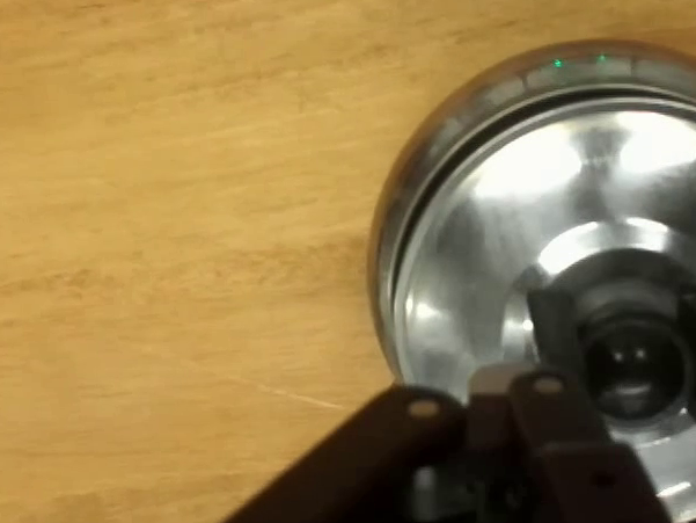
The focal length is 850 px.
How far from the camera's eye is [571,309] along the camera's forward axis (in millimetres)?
152

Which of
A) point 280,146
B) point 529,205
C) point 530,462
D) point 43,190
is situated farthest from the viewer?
point 43,190

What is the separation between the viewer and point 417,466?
0.358ft

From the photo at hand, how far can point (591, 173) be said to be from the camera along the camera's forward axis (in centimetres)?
16.3

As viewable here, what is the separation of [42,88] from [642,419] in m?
0.205

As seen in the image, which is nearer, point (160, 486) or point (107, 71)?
point (107, 71)

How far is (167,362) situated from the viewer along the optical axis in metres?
0.291

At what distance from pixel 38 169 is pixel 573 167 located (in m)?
0.182

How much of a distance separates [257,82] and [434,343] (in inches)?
4.50

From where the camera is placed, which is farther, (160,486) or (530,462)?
(160,486)

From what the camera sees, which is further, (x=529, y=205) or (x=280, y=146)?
(x=280, y=146)

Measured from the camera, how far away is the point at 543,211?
167 mm

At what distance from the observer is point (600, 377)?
0.515 ft

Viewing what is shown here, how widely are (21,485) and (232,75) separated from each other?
0.162m

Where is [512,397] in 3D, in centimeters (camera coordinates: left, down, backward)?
(-2.4, 2.0, -12.3)

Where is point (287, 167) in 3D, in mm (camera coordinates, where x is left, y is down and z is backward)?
(17, -29, -264)

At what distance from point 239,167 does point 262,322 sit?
50mm

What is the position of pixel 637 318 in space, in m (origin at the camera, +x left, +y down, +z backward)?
(-0.055, 0.011, -0.155)

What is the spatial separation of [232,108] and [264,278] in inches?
2.10

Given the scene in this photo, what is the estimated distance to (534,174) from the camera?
0.543 feet

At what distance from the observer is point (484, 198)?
0.170 metres

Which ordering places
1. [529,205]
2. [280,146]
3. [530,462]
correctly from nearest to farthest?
[530,462] < [529,205] < [280,146]

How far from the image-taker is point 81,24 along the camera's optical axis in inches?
10.48
